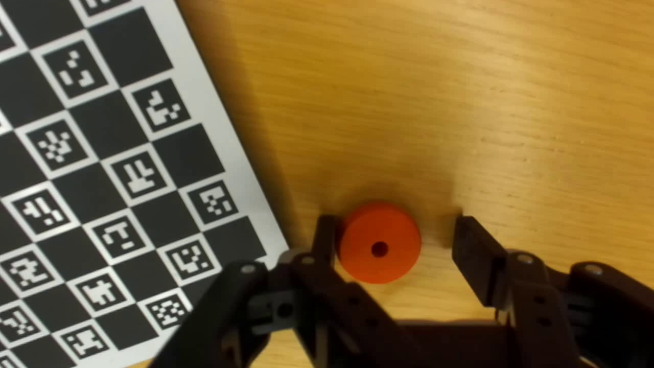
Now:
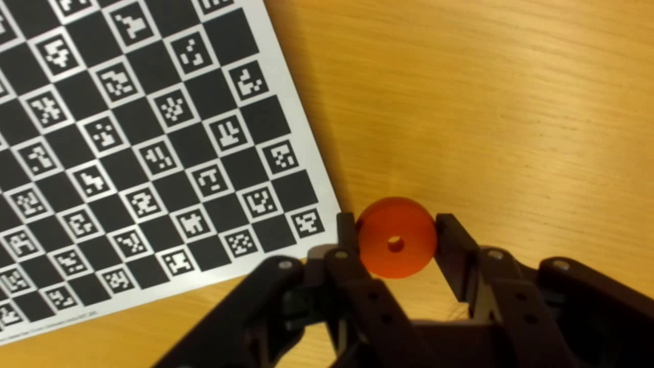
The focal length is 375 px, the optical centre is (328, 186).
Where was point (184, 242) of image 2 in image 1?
[91, 316]
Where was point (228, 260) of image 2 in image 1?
[153, 334]
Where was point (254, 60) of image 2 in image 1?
[167, 78]
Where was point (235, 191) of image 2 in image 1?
[155, 248]
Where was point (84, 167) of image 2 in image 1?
out of view
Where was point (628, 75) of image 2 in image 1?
[623, 88]
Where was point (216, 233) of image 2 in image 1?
[135, 301]
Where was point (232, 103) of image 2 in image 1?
[141, 136]
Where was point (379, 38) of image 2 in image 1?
[333, 47]
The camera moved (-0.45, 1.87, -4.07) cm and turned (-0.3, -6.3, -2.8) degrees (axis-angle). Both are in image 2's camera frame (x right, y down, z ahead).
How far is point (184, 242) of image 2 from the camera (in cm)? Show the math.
Same point in image 1: (91, 316)
Lens distortion: small
Without the rotation = (91, 316) rotated by (0.3, 6.3, 2.8) degrees = (140, 296)
Shift in y = 296 - 242 = 54 px
Pixels from centre = 296 - 186 = 110 px
Depth = (focal length · move down - pixels from centre · move ahead) / shift = (375 · 1.87 - 110 · (-4.07)) / 54 = (701.25 - (-447.7)) / 54 = 1148.95 / 54 = 21.3 cm
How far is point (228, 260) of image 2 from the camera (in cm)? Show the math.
Same point in image 1: (153, 334)
Lens distortion: small
Without the rotation = (153, 334) rotated by (0.3, 6.3, 2.8) degrees = (195, 318)
Shift in y = 318 - 260 = 58 px
Pixels from centre = 318 - 186 = 132 px
Depth = (focal length · move down - pixels from centre · move ahead) / shift = (375 · 1.87 - 132 · (-4.07)) / 58 = (701.25 - (-537.24)) / 58 = 1238.49 / 58 = 21.4 cm
